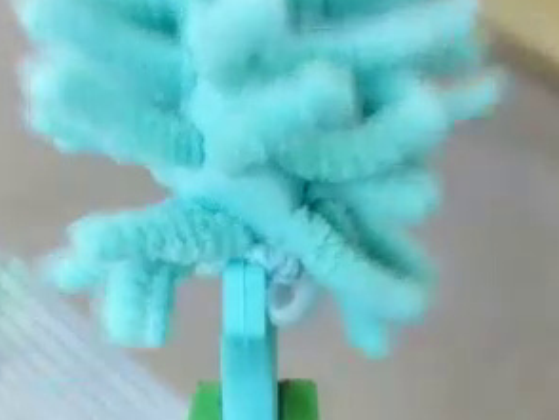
The z-distance from the camera to point (550, 42) is 40 centimeters.
The distance from the camera to point (251, 202) is 11 centimeters.
By my estimate, point (520, 10) is 41 centimeters from the camera.
Point (196, 289) appears at a camera distance of 67 centimeters.
